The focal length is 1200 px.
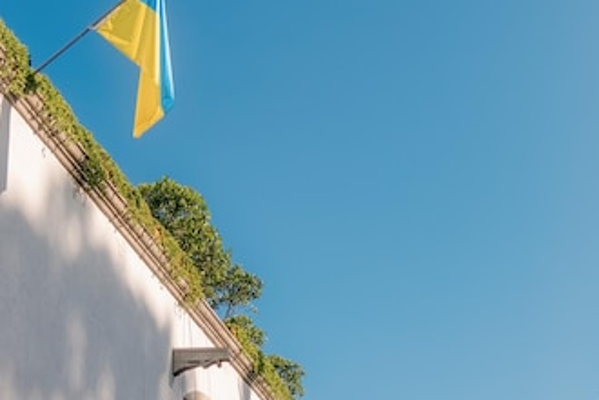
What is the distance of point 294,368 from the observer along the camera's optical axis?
24.7 meters

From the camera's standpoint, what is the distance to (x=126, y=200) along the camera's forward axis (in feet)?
36.7

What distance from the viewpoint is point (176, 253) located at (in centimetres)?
1259

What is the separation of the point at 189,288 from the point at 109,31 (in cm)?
408

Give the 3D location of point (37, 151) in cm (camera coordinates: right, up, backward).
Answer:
(-211, 39, -950)

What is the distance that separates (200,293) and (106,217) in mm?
2711

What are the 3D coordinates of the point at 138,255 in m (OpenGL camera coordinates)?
(-1.58, -0.55, -11.70)

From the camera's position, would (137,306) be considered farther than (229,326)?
No

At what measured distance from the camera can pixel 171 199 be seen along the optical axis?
861 inches

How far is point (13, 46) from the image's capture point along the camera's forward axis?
30.0 feet

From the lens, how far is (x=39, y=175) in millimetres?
9483

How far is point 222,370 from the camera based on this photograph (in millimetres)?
14318

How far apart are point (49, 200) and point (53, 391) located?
1540mm

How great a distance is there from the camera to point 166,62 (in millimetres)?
10147

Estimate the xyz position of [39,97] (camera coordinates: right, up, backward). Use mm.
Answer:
(-2080, 820, -9443)

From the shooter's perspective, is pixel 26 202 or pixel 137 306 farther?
pixel 137 306

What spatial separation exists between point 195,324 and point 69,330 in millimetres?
3786

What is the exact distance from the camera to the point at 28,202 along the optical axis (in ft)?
30.2

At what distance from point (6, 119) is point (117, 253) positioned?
7.92 ft

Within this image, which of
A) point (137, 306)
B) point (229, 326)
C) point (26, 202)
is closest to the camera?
point (26, 202)

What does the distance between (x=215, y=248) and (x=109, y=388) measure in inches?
486

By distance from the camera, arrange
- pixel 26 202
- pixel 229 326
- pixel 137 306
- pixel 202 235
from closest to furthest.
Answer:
pixel 26 202, pixel 137 306, pixel 229 326, pixel 202 235
